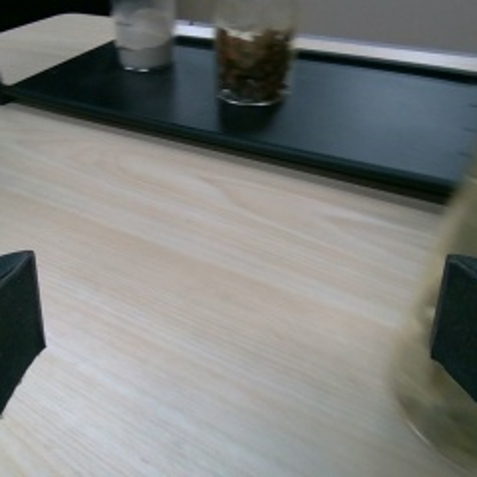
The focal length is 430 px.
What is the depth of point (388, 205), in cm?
25.3
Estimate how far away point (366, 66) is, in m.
0.40
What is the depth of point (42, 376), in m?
0.17
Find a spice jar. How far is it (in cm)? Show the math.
Pixel: (255, 22)
Edge pixels: (217, 52), (293, 52)
Apparent size = 293 − 217 = 76 px
True size ≈ 5.8 cm
Depth = focal length × true size / apparent size = 430 × 5.8 / 76 = 32.8 cm
